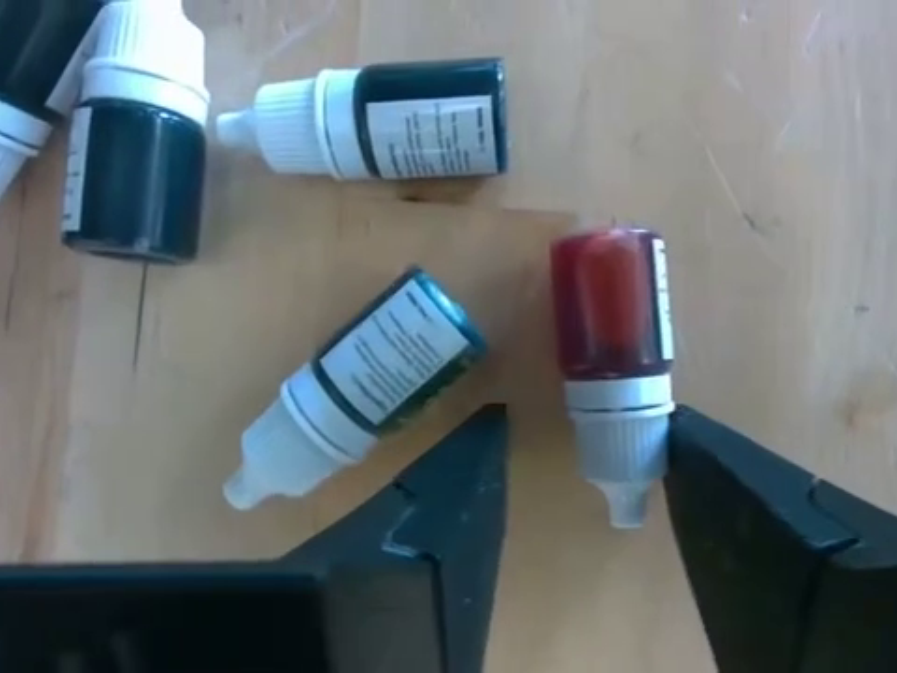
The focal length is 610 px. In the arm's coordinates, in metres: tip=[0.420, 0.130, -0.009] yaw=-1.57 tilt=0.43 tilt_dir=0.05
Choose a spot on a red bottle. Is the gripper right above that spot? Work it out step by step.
Red bottle: at (610, 307)
Going straight down, the gripper lands at: (598, 438)
Gap right in the image ≈ 0.001 m
Gap up in the image ≈ 0.021 m
Image right, in the arm's axes = (cos(yaw), sin(yaw)) = (cos(-1.57), sin(-1.57)) = (0.001, -1.000)
Image up, in the arm's axes = (-sin(yaw), cos(yaw)) = (1.000, 0.001)
Move = gap right × image right + gap up × image up = 0.001 × (0.001, -1.000) + 0.021 × (1.000, 0.001) = (0.021, -0.001) m
Target = tip + move = (0.420, 0.130) + (0.021, -0.001) = (0.441, 0.129) m
Distance to move = √(0.021² + (-0.001)²) = 0.021 m
Lined up (within 0.02 m)? 0.021 ≥ 0.02, so no
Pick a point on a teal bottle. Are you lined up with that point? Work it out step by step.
Teal bottle: at (365, 382)
Going straight down, the gripper lands at: (598, 438)
Gap right in the image ≈ -0.036 m
Gap up in the image ≈ 0.010 m
Image right, in the arm's axes = (cos(yaw), sin(yaw)) = (cos(-1.57), sin(-1.57)) = (0.001, -1.000)
Image up, in the arm's axes = (-sin(yaw), cos(yaw)) = (1.000, 0.001)
Move = gap right × image right + gap up × image up = -0.036 × (0.001, -1.000) + 0.010 × (1.000, 0.001) = (0.010, 0.036) m
Target = tip + move = (0.420, 0.130) + (0.010, 0.036) = (0.430, 0.166) m
Distance to move = √(0.010² + 0.036²) = 0.037 m
Lined up (within 0.02 m)? 0.037 ≥ 0.02, so no
